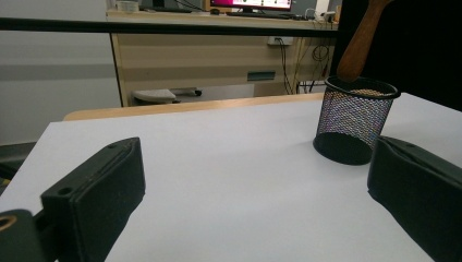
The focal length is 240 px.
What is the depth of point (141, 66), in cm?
133.9
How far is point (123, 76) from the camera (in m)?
1.33
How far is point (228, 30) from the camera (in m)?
1.10
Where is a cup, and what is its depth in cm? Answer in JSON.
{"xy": [359, 100], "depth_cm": 27.7}
